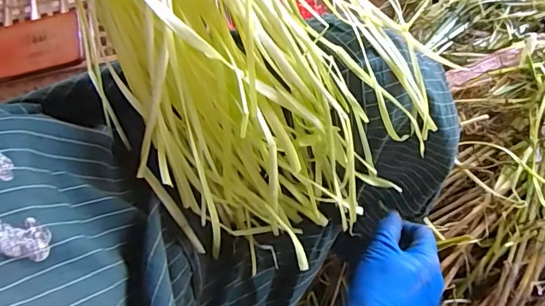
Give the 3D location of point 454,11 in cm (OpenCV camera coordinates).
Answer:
(33.6, -26.3, 78.8)

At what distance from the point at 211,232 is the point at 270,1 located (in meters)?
0.179

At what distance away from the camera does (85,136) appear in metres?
0.337

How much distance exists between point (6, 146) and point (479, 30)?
2.546 ft

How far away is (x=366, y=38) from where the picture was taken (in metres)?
0.347

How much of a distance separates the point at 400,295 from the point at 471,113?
35.8 centimetres

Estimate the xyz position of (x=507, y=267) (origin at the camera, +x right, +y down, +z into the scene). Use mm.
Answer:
(272, 132, 503)

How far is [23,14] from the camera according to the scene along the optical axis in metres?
0.613

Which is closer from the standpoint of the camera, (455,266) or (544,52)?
(455,266)

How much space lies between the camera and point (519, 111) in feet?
1.886

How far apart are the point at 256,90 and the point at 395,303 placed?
0.188m

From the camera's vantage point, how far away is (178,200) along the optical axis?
0.344 metres

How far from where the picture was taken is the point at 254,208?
0.362 metres

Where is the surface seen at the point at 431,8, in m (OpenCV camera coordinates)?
(0.294, -0.268, 0.792)

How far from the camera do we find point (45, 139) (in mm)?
296

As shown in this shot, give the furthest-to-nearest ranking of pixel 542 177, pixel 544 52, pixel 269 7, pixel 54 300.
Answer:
pixel 544 52 > pixel 542 177 > pixel 269 7 > pixel 54 300

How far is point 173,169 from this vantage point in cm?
34.0

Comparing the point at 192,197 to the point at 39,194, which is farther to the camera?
the point at 192,197

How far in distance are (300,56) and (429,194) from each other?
270 mm

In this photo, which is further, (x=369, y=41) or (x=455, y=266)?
(x=455, y=266)

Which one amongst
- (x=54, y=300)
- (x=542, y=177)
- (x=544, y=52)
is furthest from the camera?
(x=544, y=52)

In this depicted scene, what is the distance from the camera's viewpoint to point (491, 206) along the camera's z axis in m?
0.534
